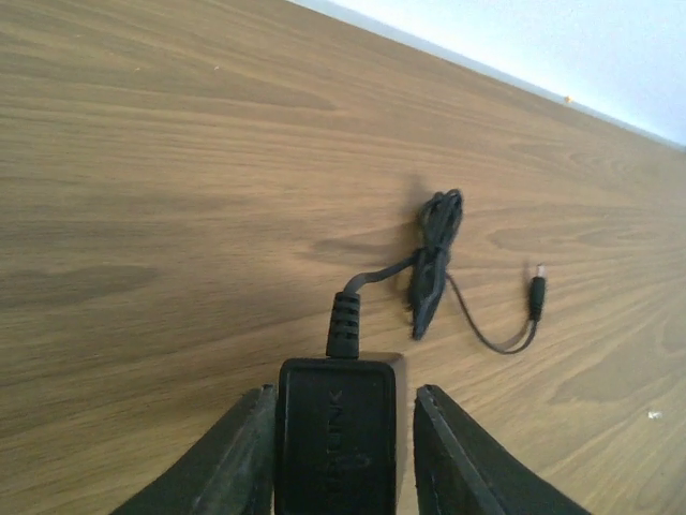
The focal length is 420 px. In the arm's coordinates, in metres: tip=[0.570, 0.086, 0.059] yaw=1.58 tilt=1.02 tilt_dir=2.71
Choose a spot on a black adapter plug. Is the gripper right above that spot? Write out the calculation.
Black adapter plug: at (341, 426)
Spot straight below the gripper: (344, 412)
Offset right in the picture: about -0.004 m
Offset up in the picture: about -0.003 m
Picture right, in the arm's axes = (cos(yaw), sin(yaw)) = (cos(1.58), sin(1.58)) = (-0.009, 1.000)
Picture up, in the arm's axes = (-sin(yaw), cos(yaw)) = (-1.000, -0.009)
Move = offset right * picture right + offset up * picture up = -0.004 * (-0.009, 1.000) + (-0.003) * (-1.000, -0.009) = (0.003, -0.004) m
New position = tip + move = (0.570, 0.086) + (0.003, -0.004) = (0.573, 0.082) m
Distance to move = sqrt(0.003^2 + (-0.004)^2) = 0.005 m
Lined up (within 0.02 m)? 0.005 < 0.02, so yes
